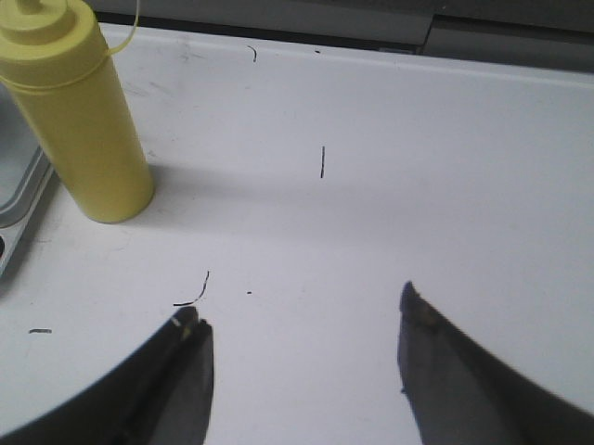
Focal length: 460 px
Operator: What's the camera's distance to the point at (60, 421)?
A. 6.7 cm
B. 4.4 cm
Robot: A
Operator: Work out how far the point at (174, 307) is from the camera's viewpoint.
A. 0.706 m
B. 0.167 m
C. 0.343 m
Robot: C
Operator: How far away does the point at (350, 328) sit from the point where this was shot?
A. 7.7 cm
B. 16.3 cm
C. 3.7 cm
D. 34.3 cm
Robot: D
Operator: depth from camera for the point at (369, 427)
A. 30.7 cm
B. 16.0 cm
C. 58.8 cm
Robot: A
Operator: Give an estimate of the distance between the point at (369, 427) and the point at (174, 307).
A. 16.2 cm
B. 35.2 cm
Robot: A
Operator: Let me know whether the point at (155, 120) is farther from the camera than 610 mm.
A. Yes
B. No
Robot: B
